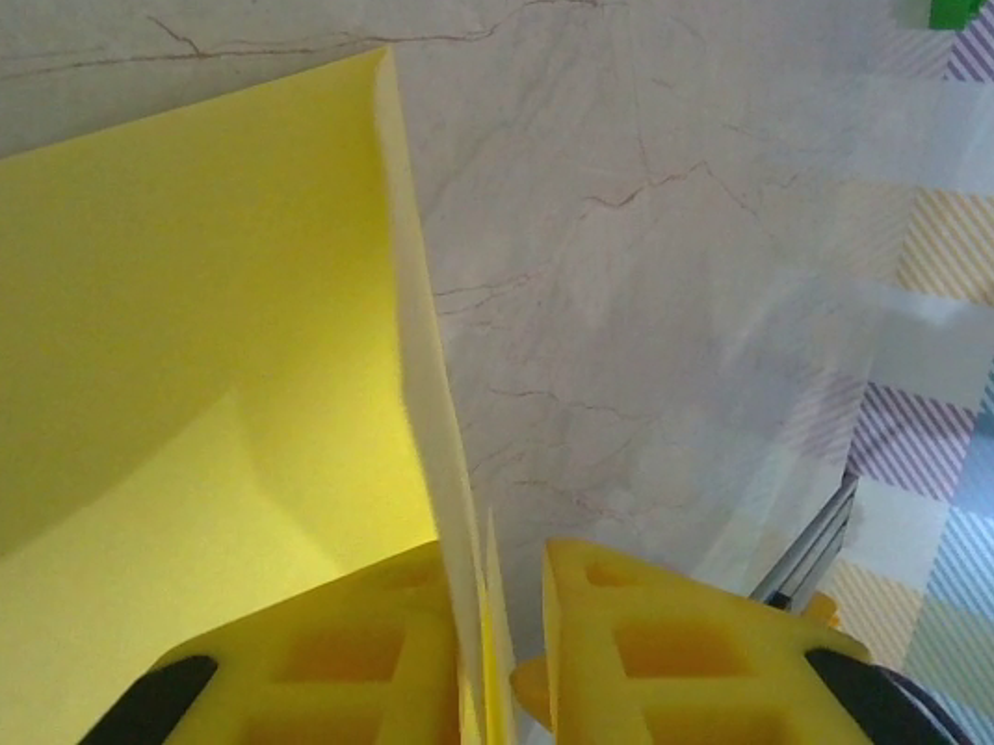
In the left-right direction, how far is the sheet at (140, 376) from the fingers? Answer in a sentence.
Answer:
Laterally, the sheet at (140, 376) lies away from the gripper tips by 5.0 cm to the left.
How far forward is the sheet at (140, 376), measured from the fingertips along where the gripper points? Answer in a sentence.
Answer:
The sheet at (140, 376) lies ahead of the gripper tips, along the gripper axis, by 1.6 cm.
